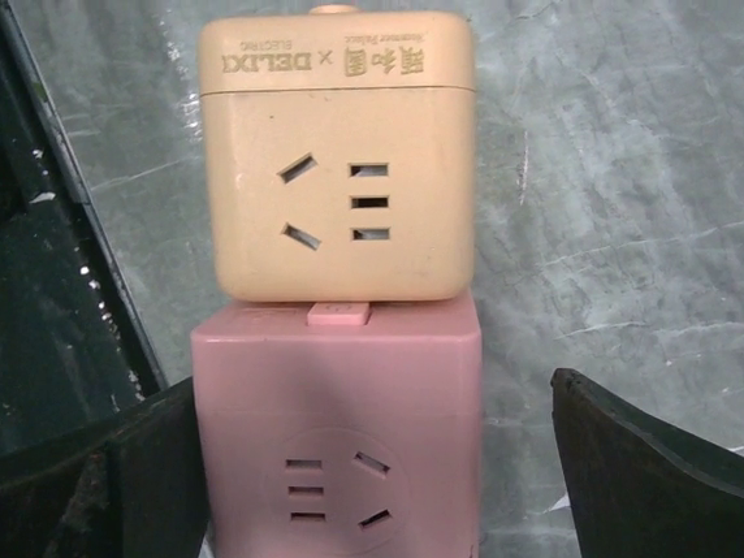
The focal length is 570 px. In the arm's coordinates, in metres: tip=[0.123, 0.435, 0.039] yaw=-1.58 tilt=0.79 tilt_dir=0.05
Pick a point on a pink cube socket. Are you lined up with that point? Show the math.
Pink cube socket: at (336, 384)
Where the gripper would land if it went straight down: (391, 380)
Gap right in the picture: about -0.007 m
Gap up in the picture: about 0.007 m
Picture right, in the arm's axes = (cos(yaw), sin(yaw)) = (cos(-1.58), sin(-1.58)) = (-0.009, -1.000)
Picture up, in the arm's axes = (-sin(yaw), cos(yaw)) = (1.000, -0.009)
Move = gap right * picture right + gap up * picture up = -0.007 * (-0.009, -1.000) + 0.007 * (1.000, -0.009) = (0.007, 0.007) m
New position = tip + move = (0.123, 0.435) + (0.007, 0.007) = (0.130, 0.442) m
Length of the move = sqrt(0.007^2 + 0.007^2) = 0.010 m
Lined up (within 0.02 m)? 0.010 < 0.02, so yes
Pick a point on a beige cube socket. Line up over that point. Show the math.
Beige cube socket: at (340, 85)
Where the gripper would land if it went straight down: (391, 380)
Gap right in the picture: about -0.007 m
Gap up in the picture: about 0.065 m
Picture right, in the arm's axes = (cos(yaw), sin(yaw)) = (cos(-1.58), sin(-1.58)) = (-0.009, -1.000)
Picture up, in the arm's axes = (-sin(yaw), cos(yaw)) = (1.000, -0.009)
Move = gap right * picture right + gap up * picture up = -0.007 * (-0.009, -1.000) + 0.065 * (1.000, -0.009) = (0.065, 0.006) m
New position = tip + move = (0.123, 0.435) + (0.065, 0.006) = (0.188, 0.441) m
Length of the move = sqrt(0.065^2 + 0.006^2) = 0.065 m
Lined up to begin with (within 0.02 m)? 0.065 >= 0.02, so no
